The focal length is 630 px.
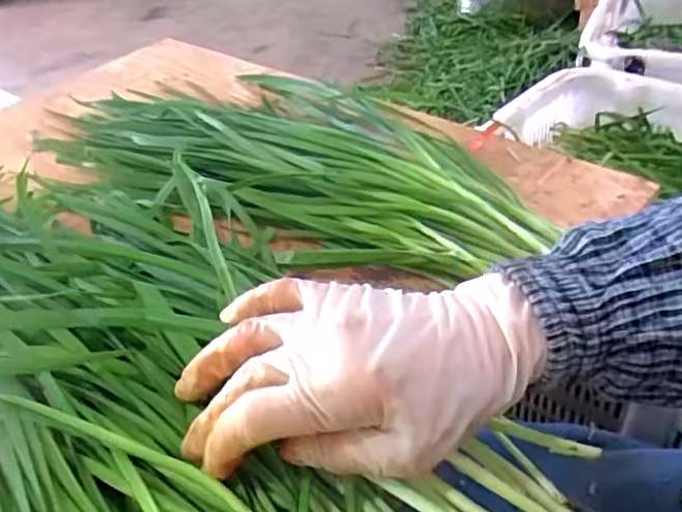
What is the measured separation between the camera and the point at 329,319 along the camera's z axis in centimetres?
26.3

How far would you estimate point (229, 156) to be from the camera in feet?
1.613

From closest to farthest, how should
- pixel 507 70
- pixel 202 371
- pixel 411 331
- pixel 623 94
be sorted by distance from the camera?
1. pixel 411 331
2. pixel 202 371
3. pixel 623 94
4. pixel 507 70

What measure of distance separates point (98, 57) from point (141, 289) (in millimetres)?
2296

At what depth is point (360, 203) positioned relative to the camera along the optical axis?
1.407 ft

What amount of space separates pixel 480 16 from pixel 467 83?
54.1 centimetres

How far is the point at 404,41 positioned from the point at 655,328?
202.7 cm

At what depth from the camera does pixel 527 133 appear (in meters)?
0.968

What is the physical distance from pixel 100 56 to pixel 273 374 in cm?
239.5

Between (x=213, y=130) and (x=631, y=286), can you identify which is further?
(x=213, y=130)

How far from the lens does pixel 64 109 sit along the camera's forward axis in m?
0.651

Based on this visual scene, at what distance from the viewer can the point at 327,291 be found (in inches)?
11.23

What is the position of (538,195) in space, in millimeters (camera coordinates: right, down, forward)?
(148, -46, 485)

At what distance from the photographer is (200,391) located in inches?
11.29

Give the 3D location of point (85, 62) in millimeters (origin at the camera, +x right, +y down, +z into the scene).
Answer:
(-971, -733, 2305)

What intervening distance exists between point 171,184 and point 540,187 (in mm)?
285

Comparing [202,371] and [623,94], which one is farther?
[623,94]

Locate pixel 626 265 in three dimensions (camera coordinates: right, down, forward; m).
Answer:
(0.116, 0.004, 0.265)

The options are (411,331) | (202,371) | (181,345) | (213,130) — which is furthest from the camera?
(213,130)

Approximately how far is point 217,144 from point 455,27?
70.06 inches

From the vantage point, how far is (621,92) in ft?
3.094

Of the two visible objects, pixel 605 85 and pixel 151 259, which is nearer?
pixel 151 259

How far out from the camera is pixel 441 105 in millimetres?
1643
